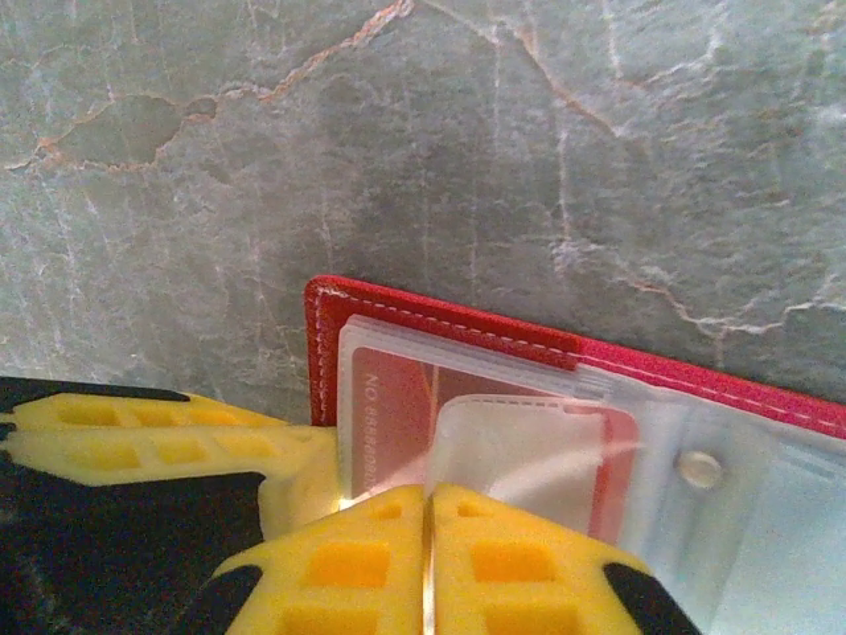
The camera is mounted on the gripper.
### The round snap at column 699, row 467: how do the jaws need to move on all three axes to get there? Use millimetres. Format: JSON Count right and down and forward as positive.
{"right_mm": 44, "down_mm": -14, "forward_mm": -5}

